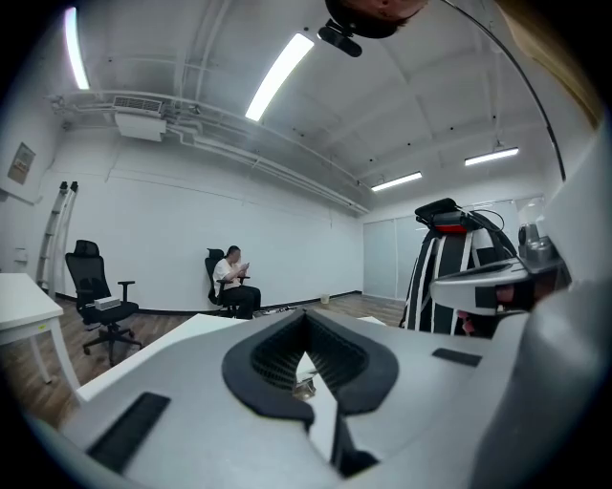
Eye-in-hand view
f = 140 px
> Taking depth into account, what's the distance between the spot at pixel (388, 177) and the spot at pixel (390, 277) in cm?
307
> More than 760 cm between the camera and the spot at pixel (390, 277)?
no
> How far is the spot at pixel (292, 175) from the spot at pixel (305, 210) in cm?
98
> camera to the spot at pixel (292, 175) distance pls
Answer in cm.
284
